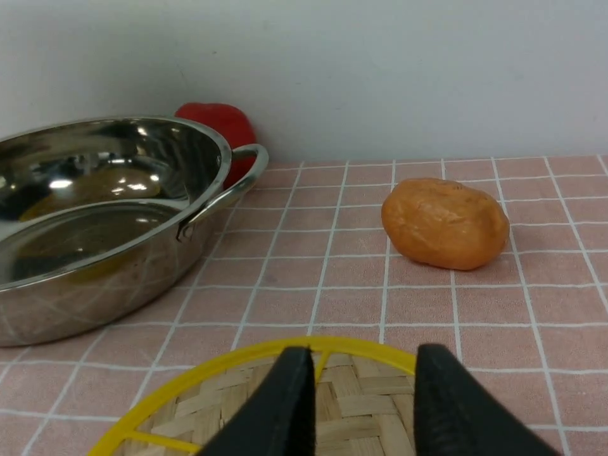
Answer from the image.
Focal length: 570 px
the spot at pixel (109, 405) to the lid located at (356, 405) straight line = 0.159 m
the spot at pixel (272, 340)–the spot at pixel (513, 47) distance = 0.324 m
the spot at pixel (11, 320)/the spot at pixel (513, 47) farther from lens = the spot at pixel (513, 47)
